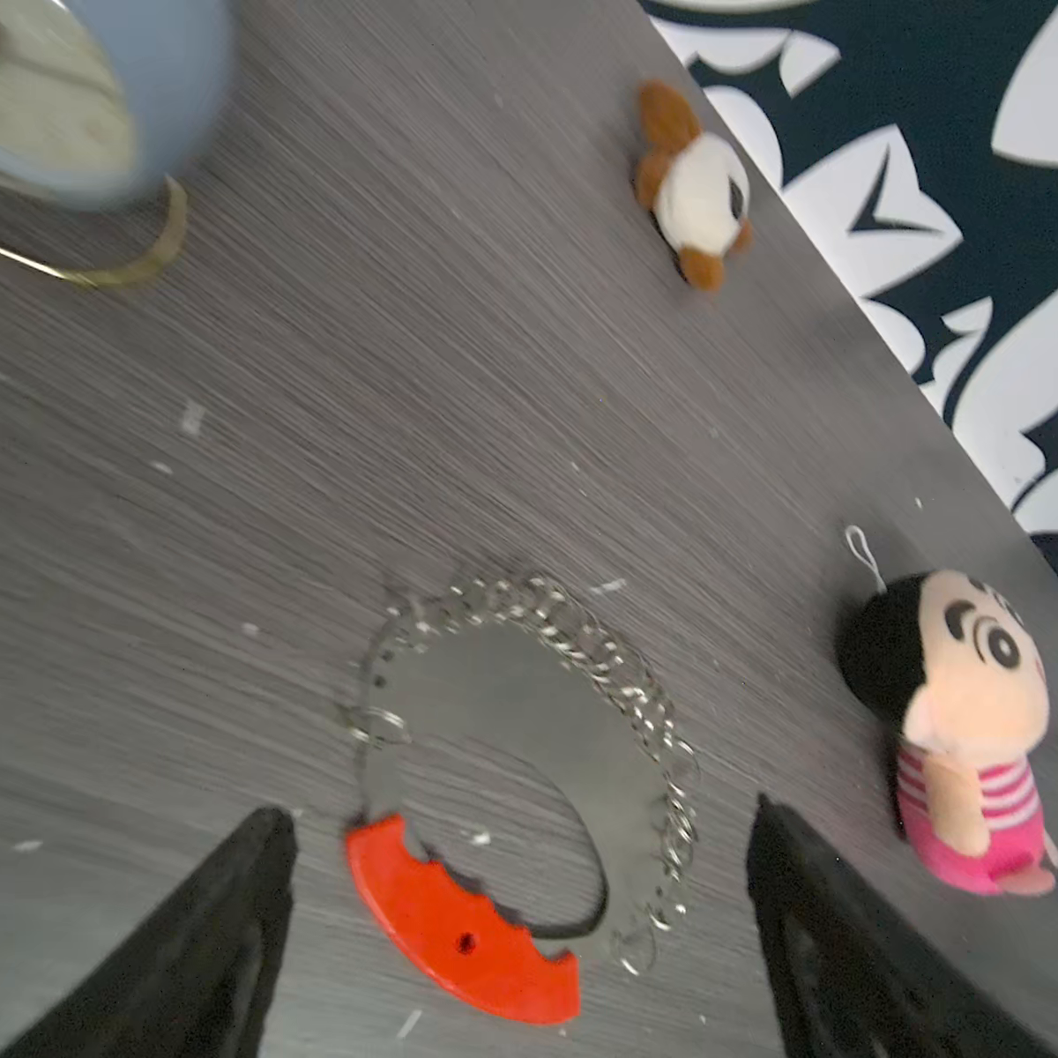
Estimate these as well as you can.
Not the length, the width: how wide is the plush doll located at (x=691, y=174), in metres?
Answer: approximately 0.061 m
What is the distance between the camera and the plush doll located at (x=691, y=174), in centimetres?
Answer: approximately 32.9 cm
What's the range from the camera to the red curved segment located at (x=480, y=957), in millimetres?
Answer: approximately 220 mm
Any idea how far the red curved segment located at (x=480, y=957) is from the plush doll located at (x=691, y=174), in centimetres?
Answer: approximately 36.4 cm
